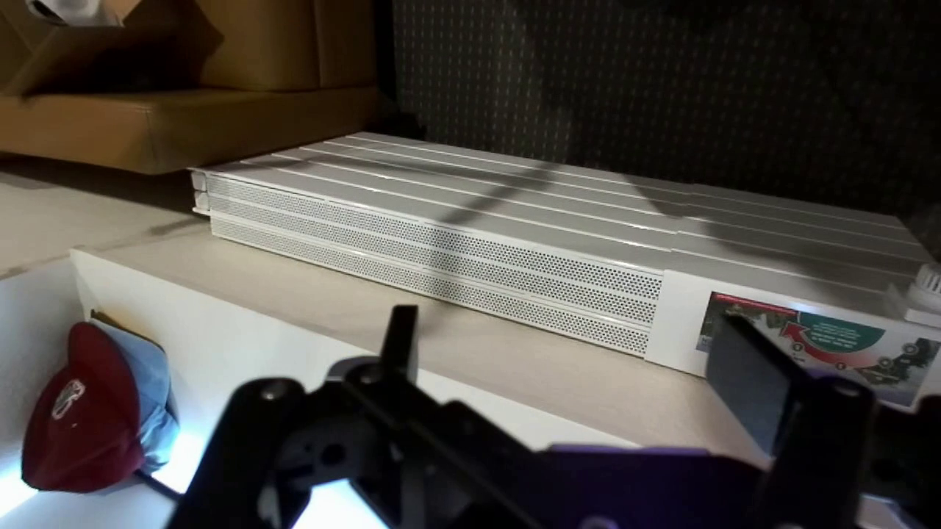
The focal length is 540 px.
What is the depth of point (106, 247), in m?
0.80
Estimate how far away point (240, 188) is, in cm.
83.1
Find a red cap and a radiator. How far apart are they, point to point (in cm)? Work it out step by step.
Red cap: pixel (85, 412), depth ≈ 73.2 cm
Radiator: pixel (470, 198), depth ≈ 80.3 cm
Offset in the image plane ≈ 60.2 cm
Depth offset = 80.3 − 73.2 = 7.1 cm
Total distance = √(offset in the image plane² + depth offset²) = √(60.2² + 7.1²) = 60.6 cm
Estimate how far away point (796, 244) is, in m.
0.71
